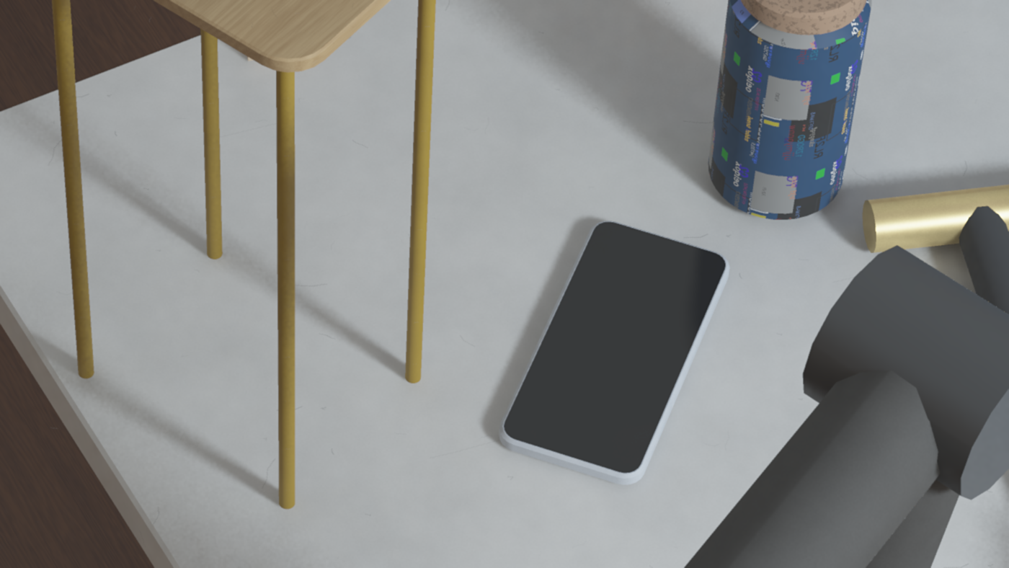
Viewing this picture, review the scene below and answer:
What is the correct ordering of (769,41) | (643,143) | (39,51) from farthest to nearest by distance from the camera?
(39,51) → (643,143) → (769,41)

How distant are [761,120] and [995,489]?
21.2 centimetres

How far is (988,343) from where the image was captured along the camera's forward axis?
138.9 cm

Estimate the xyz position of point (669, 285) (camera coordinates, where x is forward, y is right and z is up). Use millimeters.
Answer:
(1885, 81, -1)

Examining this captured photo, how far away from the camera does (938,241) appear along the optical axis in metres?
1.91

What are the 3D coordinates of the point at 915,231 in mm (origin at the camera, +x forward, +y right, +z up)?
(1899, 203, 26)

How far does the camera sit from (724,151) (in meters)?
1.90

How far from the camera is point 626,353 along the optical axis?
185.6 cm

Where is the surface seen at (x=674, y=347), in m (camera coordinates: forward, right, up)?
(1.860, 0.082, -0.031)

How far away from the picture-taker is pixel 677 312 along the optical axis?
1.87 meters

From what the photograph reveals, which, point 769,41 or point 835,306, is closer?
point 835,306

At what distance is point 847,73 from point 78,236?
14.93 inches

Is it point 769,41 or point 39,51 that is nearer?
point 769,41

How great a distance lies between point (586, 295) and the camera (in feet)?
6.16

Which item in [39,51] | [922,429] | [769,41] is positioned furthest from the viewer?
[39,51]

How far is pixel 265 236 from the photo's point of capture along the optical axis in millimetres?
1905

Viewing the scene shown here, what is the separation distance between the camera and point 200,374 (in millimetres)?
1848

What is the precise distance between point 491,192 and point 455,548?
22.1 cm

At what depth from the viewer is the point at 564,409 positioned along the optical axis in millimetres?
1833

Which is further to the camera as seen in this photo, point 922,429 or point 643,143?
point 643,143

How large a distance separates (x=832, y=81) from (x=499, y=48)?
21.9cm

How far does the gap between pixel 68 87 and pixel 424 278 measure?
0.20 metres

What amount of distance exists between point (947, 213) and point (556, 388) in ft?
0.72
